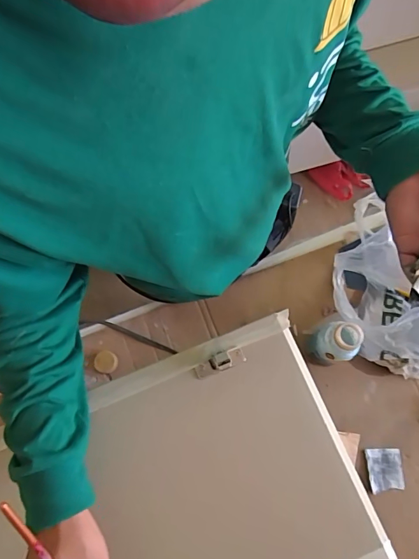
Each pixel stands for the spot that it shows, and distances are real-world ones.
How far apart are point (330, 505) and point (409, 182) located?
36.1cm

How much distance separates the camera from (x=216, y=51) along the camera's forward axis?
0.24 m

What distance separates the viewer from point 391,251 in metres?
0.69

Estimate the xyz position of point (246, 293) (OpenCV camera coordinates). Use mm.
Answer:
(71, 26, 772)

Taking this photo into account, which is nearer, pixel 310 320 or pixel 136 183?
pixel 136 183

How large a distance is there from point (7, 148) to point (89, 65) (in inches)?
2.51

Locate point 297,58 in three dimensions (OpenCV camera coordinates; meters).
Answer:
(0.065, -0.165, 0.301)

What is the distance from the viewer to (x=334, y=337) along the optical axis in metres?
0.59

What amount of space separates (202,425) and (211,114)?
0.37 meters

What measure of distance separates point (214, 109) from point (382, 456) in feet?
2.09

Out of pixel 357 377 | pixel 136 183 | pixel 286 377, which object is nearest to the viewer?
pixel 136 183

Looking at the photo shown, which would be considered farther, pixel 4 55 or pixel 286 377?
pixel 286 377

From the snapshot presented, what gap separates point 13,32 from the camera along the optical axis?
0.19 metres

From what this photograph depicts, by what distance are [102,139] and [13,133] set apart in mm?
49

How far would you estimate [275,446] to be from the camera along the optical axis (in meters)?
0.48

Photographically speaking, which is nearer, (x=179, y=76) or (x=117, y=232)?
(x=179, y=76)

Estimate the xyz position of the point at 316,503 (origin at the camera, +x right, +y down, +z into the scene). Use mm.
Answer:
(118, 248, 448)

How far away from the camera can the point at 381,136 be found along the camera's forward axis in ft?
1.40

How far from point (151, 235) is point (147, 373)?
8.52 inches

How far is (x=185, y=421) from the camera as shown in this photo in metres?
0.51

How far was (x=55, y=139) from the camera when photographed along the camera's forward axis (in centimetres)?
23.2

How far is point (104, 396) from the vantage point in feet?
1.59

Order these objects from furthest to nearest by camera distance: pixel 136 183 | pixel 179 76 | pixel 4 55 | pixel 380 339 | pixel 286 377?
1. pixel 380 339
2. pixel 286 377
3. pixel 136 183
4. pixel 179 76
5. pixel 4 55
